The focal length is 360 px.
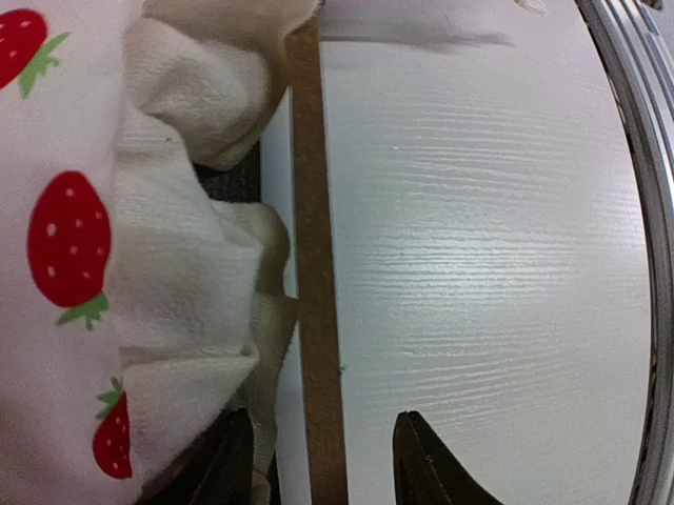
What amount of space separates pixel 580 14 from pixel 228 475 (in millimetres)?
410

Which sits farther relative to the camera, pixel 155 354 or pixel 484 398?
pixel 484 398

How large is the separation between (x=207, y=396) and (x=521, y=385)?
0.180 m

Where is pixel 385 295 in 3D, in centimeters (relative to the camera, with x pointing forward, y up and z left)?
(18.3, -2.5, -3.0)

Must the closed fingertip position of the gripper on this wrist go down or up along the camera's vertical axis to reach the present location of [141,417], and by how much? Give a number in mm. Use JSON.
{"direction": "up", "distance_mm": 19}

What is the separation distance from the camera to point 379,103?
0.658 feet

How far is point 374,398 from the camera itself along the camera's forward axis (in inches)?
6.84

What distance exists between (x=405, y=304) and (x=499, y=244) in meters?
0.066

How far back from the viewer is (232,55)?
9.0 cm

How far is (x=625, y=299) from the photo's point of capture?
0.184 metres

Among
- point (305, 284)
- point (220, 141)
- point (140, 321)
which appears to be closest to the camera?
point (140, 321)

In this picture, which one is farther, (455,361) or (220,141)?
(455,361)

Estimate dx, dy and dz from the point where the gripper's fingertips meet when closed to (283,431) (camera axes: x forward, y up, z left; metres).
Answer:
(0.077, -0.044, 0.022)

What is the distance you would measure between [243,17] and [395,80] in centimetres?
14.0

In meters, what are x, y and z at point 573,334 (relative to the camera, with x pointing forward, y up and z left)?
(0.180, -0.054, -0.152)

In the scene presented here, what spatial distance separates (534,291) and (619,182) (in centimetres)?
11.9

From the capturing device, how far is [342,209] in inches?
7.45

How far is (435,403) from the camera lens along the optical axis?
17.4 cm

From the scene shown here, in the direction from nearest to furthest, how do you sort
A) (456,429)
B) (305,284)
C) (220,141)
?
(305,284), (220,141), (456,429)

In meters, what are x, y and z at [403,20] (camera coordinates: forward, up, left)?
(0.213, 0.158, -0.054)

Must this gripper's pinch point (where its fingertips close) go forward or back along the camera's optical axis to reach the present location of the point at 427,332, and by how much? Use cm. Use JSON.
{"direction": "forward", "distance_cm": 8.7}

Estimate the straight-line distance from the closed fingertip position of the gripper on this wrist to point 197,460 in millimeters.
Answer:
39

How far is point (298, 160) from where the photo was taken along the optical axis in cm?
8.7

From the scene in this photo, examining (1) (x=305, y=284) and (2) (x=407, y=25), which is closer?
(1) (x=305, y=284)

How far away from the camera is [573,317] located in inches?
7.17

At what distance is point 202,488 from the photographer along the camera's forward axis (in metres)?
0.060

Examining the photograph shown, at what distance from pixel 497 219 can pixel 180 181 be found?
0.578 ft
